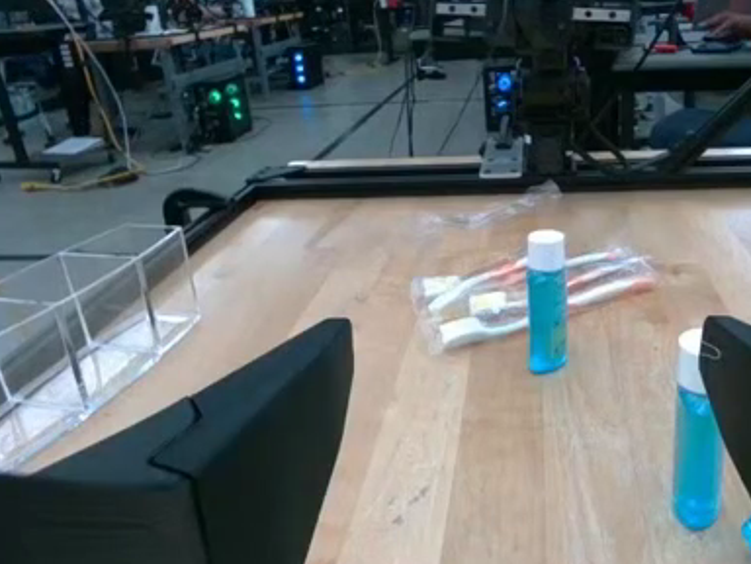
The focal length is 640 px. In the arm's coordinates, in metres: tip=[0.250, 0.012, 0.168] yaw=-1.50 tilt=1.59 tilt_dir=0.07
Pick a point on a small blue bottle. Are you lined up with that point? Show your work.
Small blue bottle: pixel (548, 292)
Where the gripper would land if lowered vertically: below the image
Offset right in the image ≈ 0.031 m
Offset up in the image ≈ 0.256 m
Image right, in the arm's axes = (cos(yaw), sin(yaw)) = (cos(-1.50), sin(-1.50)) = (0.071, -0.997)
Image up, in the arm's axes = (-sin(yaw), cos(yaw)) = (0.997, 0.071)
Move = offset right × image right + offset up × image up = 0.031 × (0.071, -0.997) + 0.256 × (0.997, 0.071) = (0.257, -0.013) m
New position = tip + move = (0.250, 0.012) + (0.257, -0.013) = (0.507, -0.001) m
Length of the move = √(0.257² + (-0.013)²) = 0.257 m
Lined up (within 0.02 m)? 0.257 ≥ 0.02, so no
